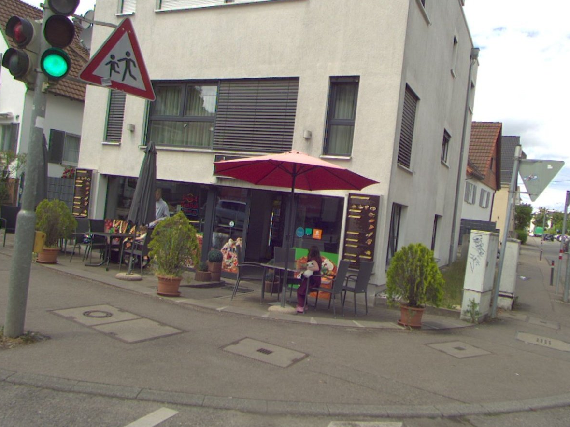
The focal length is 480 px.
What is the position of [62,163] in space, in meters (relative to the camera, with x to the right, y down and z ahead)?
(-9.36, -2.04, 20.60)

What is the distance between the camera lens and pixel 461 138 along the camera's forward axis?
661 inches

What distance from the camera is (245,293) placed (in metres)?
10.2

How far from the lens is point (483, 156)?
1260 inches

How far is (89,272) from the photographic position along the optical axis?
8497mm

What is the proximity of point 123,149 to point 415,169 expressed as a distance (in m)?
7.56

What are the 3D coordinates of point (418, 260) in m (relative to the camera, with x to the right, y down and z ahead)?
(1.90, 0.65, 6.71)

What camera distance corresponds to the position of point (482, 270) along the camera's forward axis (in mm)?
7781

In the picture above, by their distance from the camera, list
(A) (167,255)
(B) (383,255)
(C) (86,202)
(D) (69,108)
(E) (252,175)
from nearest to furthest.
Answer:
(A) (167,255)
(E) (252,175)
(B) (383,255)
(C) (86,202)
(D) (69,108)

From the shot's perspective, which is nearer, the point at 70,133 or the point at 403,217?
the point at 403,217

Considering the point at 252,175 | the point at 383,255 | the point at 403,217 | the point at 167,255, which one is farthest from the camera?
the point at 403,217

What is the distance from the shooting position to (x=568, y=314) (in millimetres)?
10417

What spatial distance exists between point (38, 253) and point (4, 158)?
17784 mm

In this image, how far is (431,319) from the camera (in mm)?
8408

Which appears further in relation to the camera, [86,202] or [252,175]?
[86,202]

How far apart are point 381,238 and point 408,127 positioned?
2792mm

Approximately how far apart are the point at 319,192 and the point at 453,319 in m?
3.62

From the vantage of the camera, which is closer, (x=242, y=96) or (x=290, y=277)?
(x=290, y=277)

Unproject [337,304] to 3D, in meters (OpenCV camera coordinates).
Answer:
(1.06, 1.73, 9.34)

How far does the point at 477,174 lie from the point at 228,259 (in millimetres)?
21970

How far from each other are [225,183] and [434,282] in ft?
19.9

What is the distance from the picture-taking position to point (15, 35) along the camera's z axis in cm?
440

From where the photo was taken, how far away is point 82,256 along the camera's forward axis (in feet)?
38.7
